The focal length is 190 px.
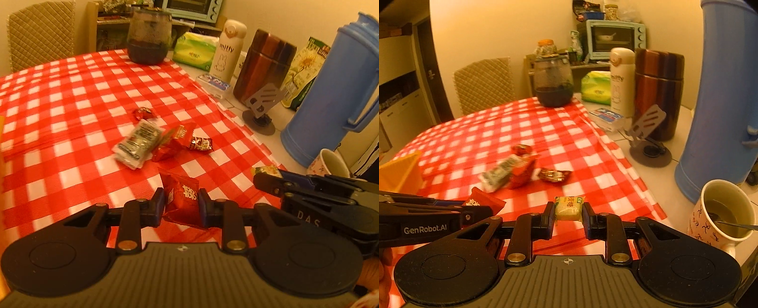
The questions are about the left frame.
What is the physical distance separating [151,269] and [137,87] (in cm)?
40.5

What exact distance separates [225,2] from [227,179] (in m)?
1.372

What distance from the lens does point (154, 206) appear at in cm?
10.5

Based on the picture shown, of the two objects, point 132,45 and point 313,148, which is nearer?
point 313,148

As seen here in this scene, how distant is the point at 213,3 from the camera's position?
99.1 cm

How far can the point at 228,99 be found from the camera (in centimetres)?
45.6

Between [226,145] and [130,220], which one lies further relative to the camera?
[226,145]

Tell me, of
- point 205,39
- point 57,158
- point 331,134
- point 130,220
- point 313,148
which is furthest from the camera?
point 205,39

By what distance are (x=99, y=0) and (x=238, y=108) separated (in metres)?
1.218

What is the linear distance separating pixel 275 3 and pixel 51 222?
4.235 ft

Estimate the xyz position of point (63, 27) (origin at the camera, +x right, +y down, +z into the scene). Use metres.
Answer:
(-0.712, -0.717, 0.685)

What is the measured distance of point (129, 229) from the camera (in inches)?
2.80

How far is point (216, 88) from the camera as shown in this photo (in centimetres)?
42.3

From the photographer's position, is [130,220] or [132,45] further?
[132,45]

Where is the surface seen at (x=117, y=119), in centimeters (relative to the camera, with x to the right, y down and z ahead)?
(-12.6, -6.0, 30.5)

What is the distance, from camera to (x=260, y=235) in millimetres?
80

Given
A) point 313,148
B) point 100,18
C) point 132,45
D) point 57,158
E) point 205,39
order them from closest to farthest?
point 57,158 < point 313,148 < point 132,45 < point 205,39 < point 100,18

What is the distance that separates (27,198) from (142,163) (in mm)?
175

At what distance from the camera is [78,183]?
0.211 meters

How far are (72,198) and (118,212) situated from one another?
0.485 feet

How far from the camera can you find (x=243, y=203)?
0.253 metres

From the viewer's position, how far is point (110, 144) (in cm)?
26.6

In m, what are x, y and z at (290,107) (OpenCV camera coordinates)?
(0.331, -0.147, 0.529)
